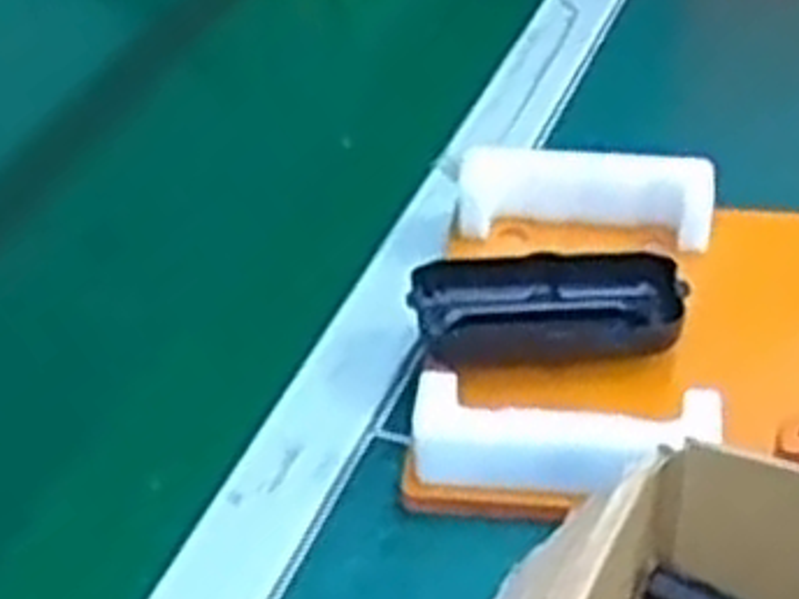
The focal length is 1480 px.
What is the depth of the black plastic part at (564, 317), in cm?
62.4
